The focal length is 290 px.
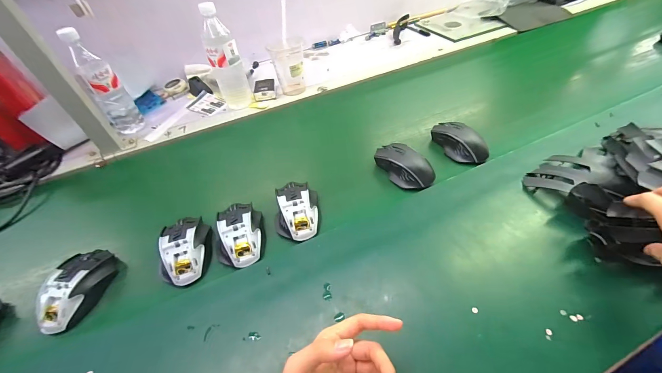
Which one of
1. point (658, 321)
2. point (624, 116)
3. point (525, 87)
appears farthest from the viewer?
point (525, 87)

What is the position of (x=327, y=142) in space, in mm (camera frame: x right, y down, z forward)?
(-11, -142, 931)

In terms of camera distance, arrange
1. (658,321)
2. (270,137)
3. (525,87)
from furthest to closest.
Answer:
1. (525,87)
2. (270,137)
3. (658,321)

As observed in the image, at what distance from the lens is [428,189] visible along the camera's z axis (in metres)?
0.50

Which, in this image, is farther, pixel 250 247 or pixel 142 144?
pixel 142 144

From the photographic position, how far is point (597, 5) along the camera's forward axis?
102.5 cm

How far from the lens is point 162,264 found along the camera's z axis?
410mm

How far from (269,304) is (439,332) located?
0.21 m

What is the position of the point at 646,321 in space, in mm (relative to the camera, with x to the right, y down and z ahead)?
(359, 154, 328)

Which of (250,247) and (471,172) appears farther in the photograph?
(471,172)

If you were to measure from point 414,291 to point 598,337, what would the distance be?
201mm

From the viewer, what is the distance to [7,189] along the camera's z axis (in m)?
0.59

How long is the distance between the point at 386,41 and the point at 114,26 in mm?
732

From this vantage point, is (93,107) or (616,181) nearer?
(616,181)

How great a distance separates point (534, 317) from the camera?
0.34m

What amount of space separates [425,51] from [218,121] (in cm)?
62.2

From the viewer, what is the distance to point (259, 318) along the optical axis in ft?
1.19

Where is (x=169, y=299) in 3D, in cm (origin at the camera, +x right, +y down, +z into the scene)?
(-22.1, 15.5, 39.4)

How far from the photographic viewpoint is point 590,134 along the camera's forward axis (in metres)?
0.55

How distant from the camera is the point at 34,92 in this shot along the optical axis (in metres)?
0.62

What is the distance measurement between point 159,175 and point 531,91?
1556 mm

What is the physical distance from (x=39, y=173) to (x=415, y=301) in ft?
2.37

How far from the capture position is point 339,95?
2.893 ft
